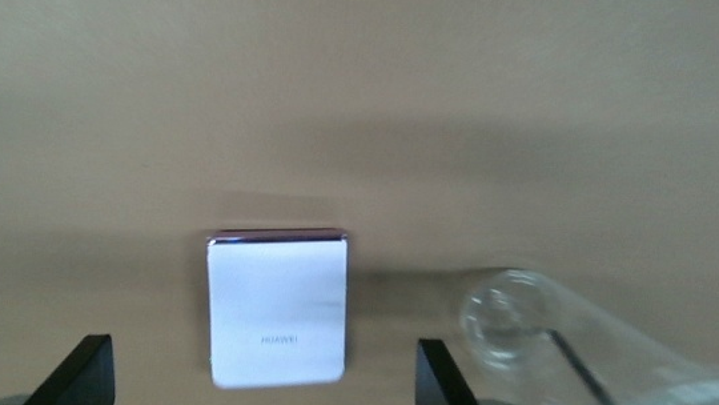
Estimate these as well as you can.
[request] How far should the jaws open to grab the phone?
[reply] 7.6 cm.
